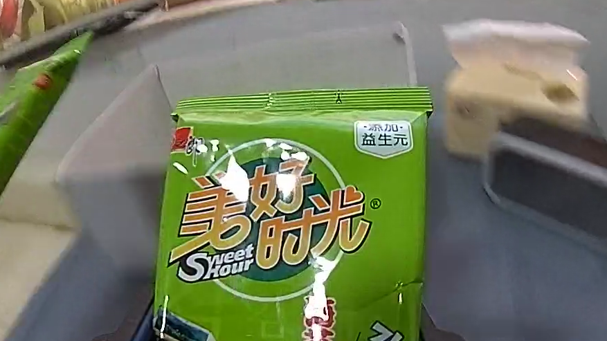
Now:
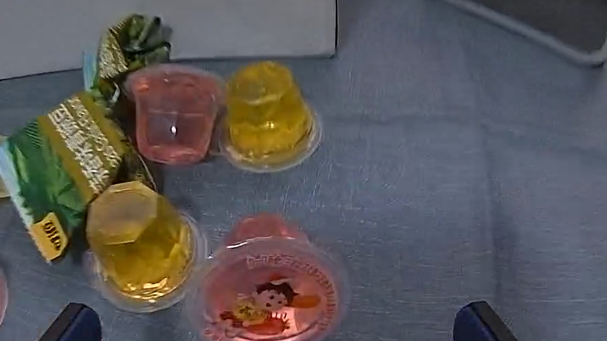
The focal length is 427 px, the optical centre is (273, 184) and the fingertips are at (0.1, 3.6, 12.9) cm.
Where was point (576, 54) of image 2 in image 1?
[599, 244]
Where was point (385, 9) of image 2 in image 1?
[456, 222]
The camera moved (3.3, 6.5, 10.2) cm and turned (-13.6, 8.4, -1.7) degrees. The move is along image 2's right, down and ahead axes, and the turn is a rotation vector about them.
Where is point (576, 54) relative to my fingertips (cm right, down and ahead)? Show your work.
In image 1: (599, 244)
Lens distortion: too large to triangulate
Estimated depth: about 20.1 cm
Right of the camera: about 18.3 cm
Down from the camera: about -7.9 cm
From the fingertips = (right, down, depth) - fingertips = (18.3, -7.9, 20.1) - (0.1, 3.6, 12.9) = (18.2, -11.5, 7.2) cm
Between the fingers? no
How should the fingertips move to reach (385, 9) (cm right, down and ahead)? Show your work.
In image 1: (456, 222)
Lens distortion: too large to triangulate
Estimated depth: about 25.2 cm
Right of the camera: about 7.2 cm
Down from the camera: about -11.3 cm
From the fingertips = (right, down, depth) - fingertips = (7.2, -11.3, 25.2) - (0.1, 3.6, 12.9) = (7.1, -14.9, 12.3) cm
Between the fingers? no
